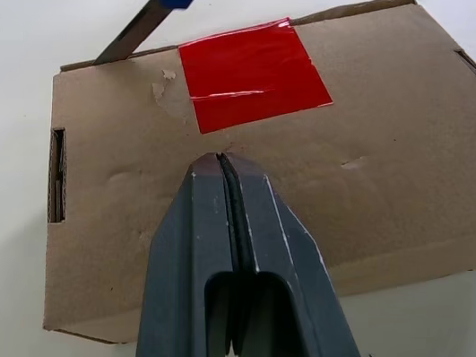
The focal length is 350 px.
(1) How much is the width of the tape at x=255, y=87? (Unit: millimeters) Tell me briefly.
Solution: To grasp the tape at x=255, y=87, the gripper must open about 44 millimeters.
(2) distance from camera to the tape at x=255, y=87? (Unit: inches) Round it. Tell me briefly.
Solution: Along the camera's viewing axis, the tape at x=255, y=87 is 5 inches out.
